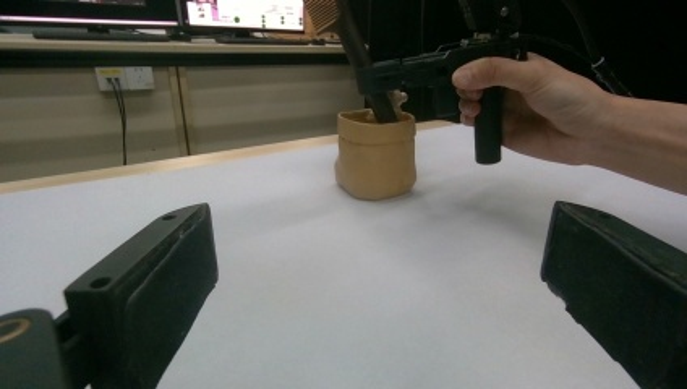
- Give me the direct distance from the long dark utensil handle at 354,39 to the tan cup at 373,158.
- Around 4.1 inches.
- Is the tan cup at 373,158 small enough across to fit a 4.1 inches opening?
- Yes
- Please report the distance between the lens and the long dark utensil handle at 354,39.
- Estimated at 12.1 inches.
